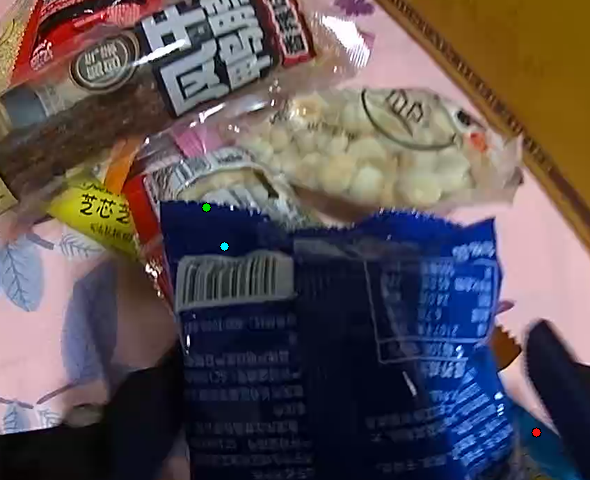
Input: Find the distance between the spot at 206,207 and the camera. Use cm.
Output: around 11.4 cm
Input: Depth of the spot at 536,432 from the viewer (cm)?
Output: around 10.8 cm
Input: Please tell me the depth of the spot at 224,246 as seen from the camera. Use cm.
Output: around 10.7 cm
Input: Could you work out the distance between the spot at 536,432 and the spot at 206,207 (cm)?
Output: around 11.9 cm
